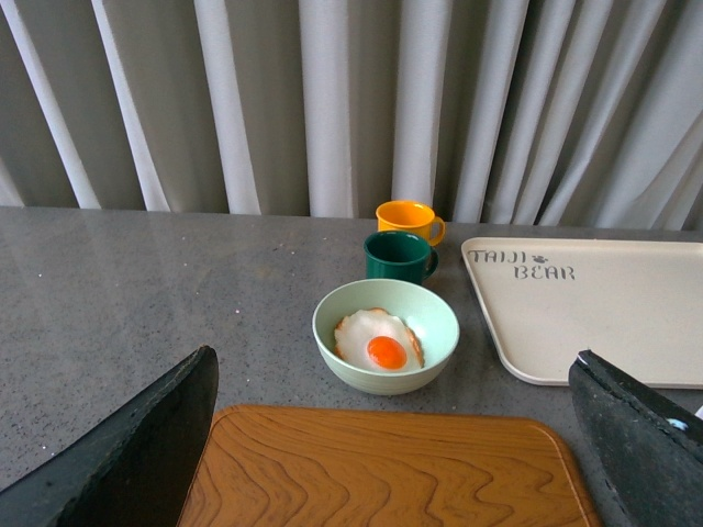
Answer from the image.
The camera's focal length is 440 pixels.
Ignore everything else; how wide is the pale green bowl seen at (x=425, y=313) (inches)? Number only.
4.9

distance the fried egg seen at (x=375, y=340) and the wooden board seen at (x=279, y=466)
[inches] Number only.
5.6

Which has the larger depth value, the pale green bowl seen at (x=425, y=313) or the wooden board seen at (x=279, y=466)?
pale green bowl

